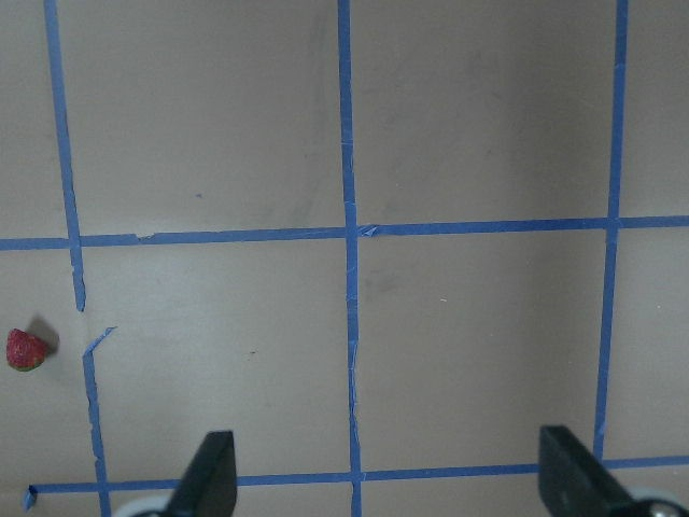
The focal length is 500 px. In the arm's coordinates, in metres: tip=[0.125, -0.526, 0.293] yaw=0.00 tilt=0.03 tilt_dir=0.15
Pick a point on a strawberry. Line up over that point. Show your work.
Strawberry: pixel (27, 350)
Spot straight below the gripper: (352, 292)
Offset right in the image ≈ -0.279 m
Offset up in the image ≈ -0.037 m
Image right, in the arm's axes = (cos(yaw), sin(yaw)) = (cos(0.00), sin(0.00)) = (1.000, 0.000)
Image up, in the arm's axes = (-sin(yaw), cos(yaw)) = (0.000, 1.000)
Move = offset right * image right + offset up * image up = -0.279 * (1.000, 0.000) + (-0.037) * (0.000, 1.000) = (-0.279, -0.037) m
Goal = tip + move = (0.125, -0.526) + (-0.279, -0.037) = (-0.154, -0.563) m
Length of the move = sqrt((-0.279)^2 + (-0.037)^2) = 0.281 m
Lined up already (within 0.02 m)? 0.281 >= 0.02, so no
